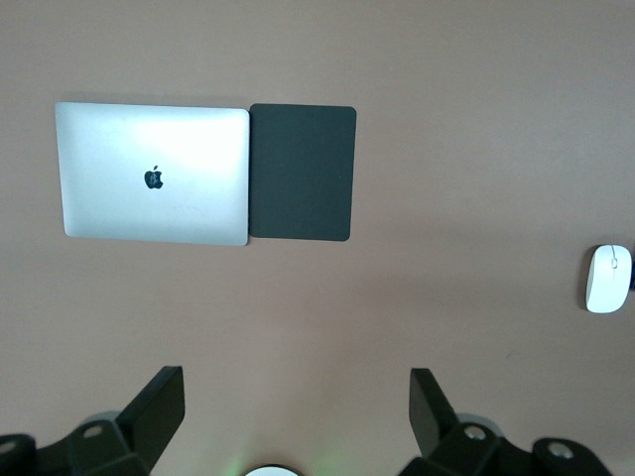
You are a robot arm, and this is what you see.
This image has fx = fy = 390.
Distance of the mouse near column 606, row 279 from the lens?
23.5 inches
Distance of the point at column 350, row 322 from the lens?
25.4 inches
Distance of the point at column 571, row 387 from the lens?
25.9 inches
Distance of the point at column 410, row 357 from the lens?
25.7 inches
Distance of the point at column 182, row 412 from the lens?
6.0 inches
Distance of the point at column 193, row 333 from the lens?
25.8 inches
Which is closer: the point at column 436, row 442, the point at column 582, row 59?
the point at column 436, row 442
